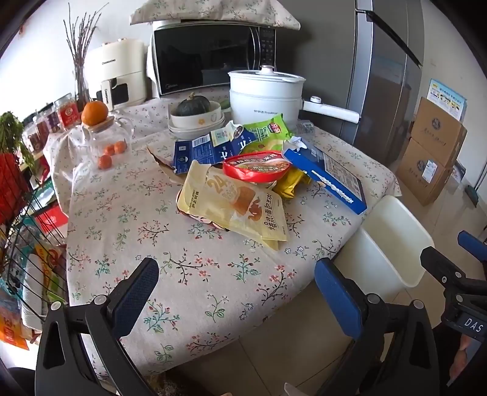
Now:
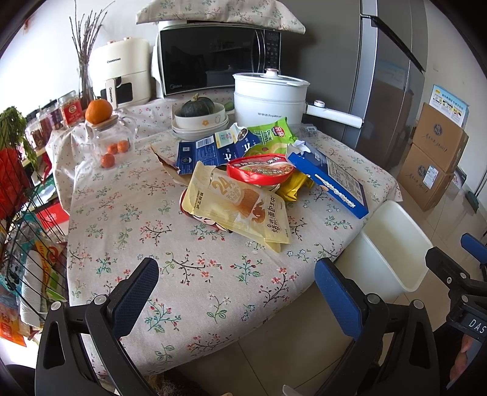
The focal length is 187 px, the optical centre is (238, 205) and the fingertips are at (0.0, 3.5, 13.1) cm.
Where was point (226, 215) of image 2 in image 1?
[222, 214]
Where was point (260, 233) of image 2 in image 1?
[256, 231]
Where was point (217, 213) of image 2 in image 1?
[213, 211]
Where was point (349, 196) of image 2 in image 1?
[347, 192]
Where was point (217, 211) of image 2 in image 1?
[213, 210]
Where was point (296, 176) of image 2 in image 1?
[293, 173]
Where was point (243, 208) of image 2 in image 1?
[239, 206]
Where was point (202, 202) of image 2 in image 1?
[197, 201]
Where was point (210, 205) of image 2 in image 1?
[206, 204]
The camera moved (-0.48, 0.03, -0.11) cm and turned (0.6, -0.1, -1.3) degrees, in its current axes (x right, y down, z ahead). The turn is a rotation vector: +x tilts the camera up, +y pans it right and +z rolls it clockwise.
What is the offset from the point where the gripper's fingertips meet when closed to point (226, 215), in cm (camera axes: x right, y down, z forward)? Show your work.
Same point in image 1: (222, 214)
Lens distortion: small
Without the rotation = (222, 214) rotated by (-0.6, 0.1, 1.3) degrees = (222, 216)
Parallax in x = 222 - 226 = -4 px, too small to triangulate
Depth by eye ≈ 21.9 cm
Right of the camera = (x - centre x) · depth / focal length = (226 - 238) · 21.9 / 187 = -1.4 cm
Down from the camera = (y - centre y) · depth / focal length = (215 - 205) · 21.9 / 187 = 1.2 cm
From the fingertips = (right, down, depth) - fingertips = (-1.4, 1.2, 21.9) - (0.0, 3.5, 13.1) = (-1.4, -2.3, 8.8) cm
Between the fingers? no
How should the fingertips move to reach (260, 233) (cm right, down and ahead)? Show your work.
Same point in image 1: (256, 231)
Lens distortion: small
Without the rotation = (256, 231) rotated by (-0.6, 0.1, 1.3) degrees = (256, 233)
Parallax in x = 256 - 260 = -4 px, too small to triangulate
Depth by eye ≈ 23.0 cm
Right of the camera = (x - centre x) · depth / focal length = (260 - 238) · 23.0 / 187 = 2.7 cm
Down from the camera = (y - centre y) · depth / focal length = (233 - 205) · 23.0 / 187 = 3.4 cm
From the fingertips = (right, down, depth) - fingertips = (2.7, 3.4, 23.0) - (0.0, 3.5, 13.1) = (2.7, -0.1, 9.9) cm
Between the fingers? no
